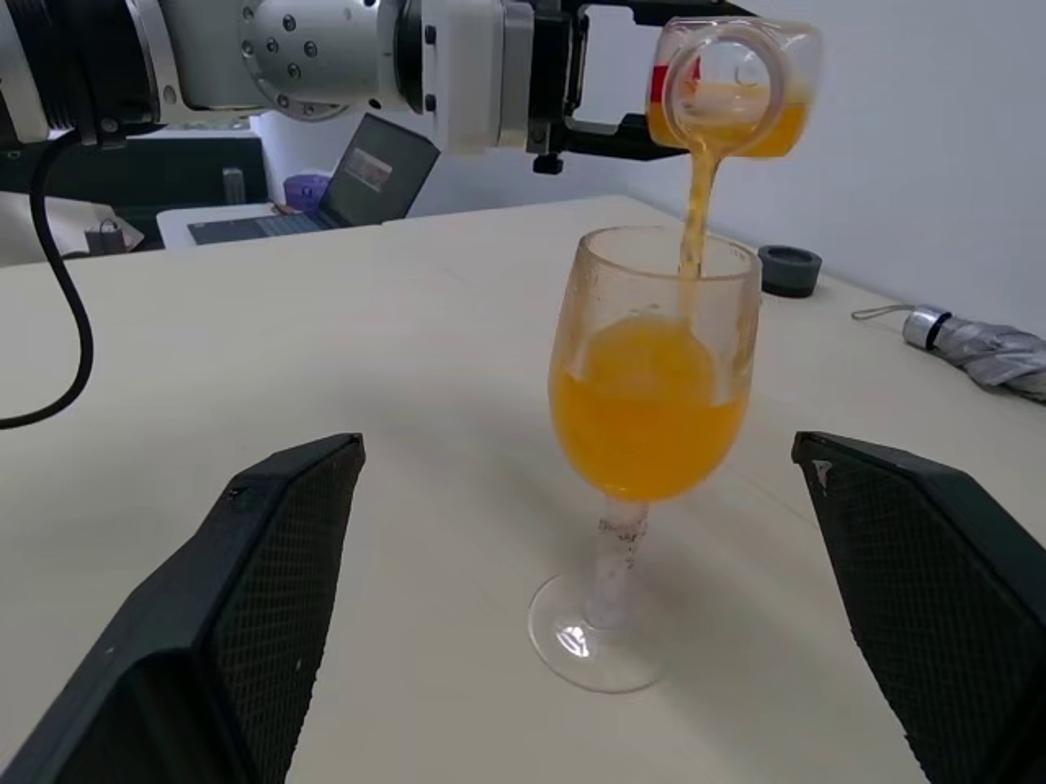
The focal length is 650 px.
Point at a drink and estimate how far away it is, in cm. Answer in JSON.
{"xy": [644, 425], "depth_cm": 19.7}
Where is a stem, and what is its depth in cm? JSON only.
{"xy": [623, 523], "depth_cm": 24.5}
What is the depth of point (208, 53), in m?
0.247
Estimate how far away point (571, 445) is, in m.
0.216
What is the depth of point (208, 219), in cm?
100.3
